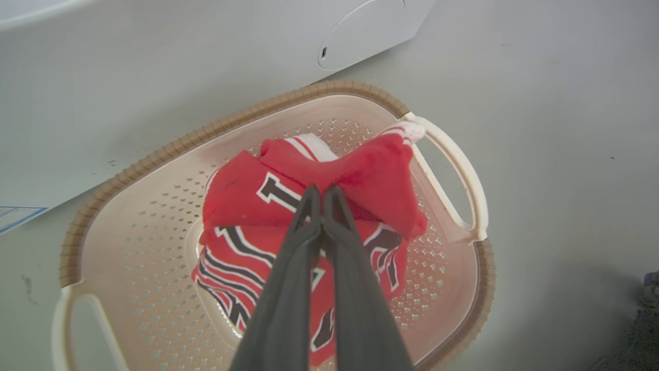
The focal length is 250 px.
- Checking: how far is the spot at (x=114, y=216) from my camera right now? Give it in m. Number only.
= 0.202
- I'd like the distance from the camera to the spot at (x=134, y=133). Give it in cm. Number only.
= 25.8
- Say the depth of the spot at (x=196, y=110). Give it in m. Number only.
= 0.271
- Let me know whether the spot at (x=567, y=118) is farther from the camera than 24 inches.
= No
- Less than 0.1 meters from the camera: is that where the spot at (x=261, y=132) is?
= No
